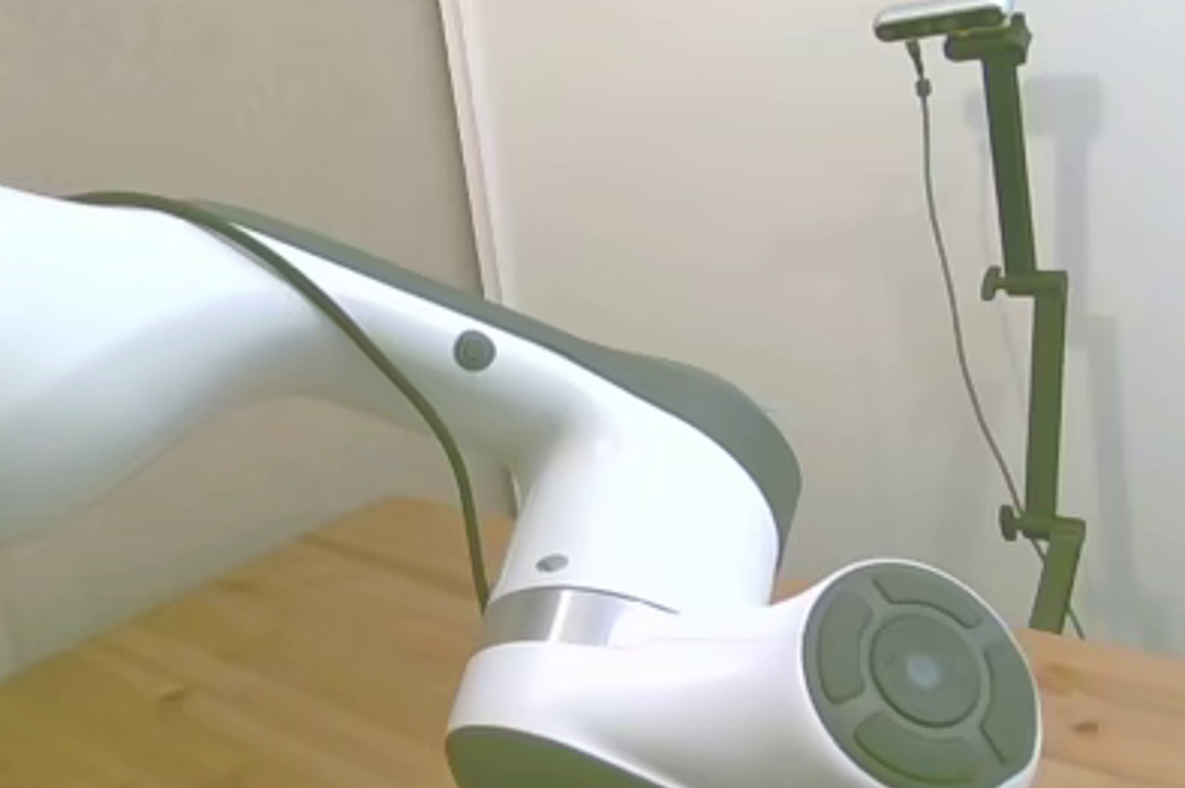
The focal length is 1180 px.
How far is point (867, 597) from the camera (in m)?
0.336
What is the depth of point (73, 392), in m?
0.312
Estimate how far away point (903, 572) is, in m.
0.343
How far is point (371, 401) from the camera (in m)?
0.418
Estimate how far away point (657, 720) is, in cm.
34.1
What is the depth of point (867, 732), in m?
0.313
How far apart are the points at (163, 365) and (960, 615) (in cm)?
23.8
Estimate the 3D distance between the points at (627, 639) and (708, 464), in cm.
7.5
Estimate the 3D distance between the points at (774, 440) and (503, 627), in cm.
12.0
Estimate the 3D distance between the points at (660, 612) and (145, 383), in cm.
16.5
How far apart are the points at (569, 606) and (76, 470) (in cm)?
15.0
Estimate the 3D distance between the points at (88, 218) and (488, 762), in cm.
20.0
